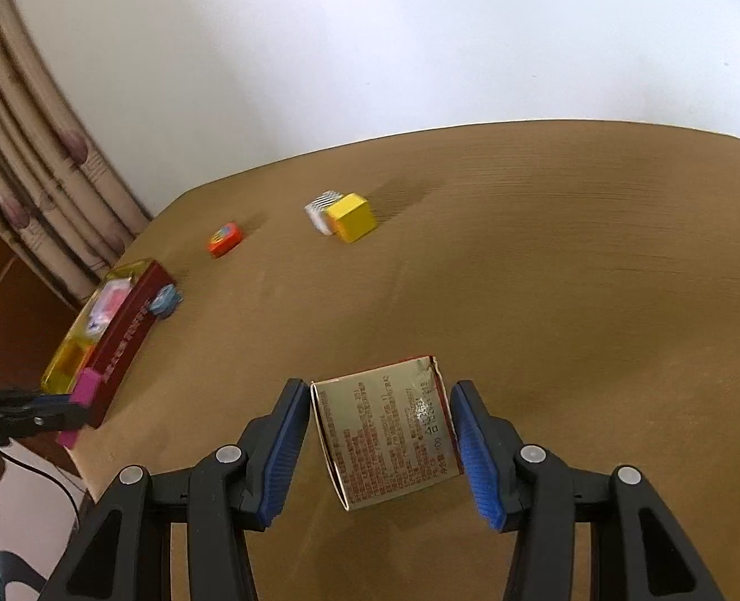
Along the camera's viewing axis, the spot at (356, 588) is 0.135 m out.
Along the camera's viewing axis, the spot at (190, 308) is 0.372 m out.
Along the camera's viewing axis, the spot at (454, 545) is 0.136 m out.
Along the camera's viewing axis, the spot at (418, 392) is 0.102 m out.
Along the camera's viewing axis, the spot at (557, 362) is 0.178 m out.
Along the camera's viewing axis, the spot at (97, 186) is 0.811 m out.
The spot at (196, 525) lies at roughly 0.051 m from the camera.
The spot at (356, 588) and the spot at (196, 525) are 0.140 m apart.
